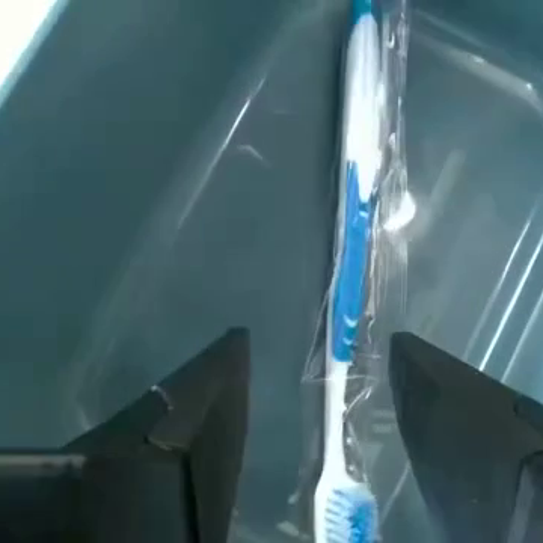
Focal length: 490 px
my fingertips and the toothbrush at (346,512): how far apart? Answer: 60 mm
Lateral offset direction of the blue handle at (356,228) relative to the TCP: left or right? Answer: right
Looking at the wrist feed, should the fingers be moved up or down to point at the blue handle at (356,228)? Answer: up
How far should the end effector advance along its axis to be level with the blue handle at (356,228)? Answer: 46 mm
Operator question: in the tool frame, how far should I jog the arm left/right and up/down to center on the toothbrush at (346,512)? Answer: right: 10 mm, then down: 57 mm
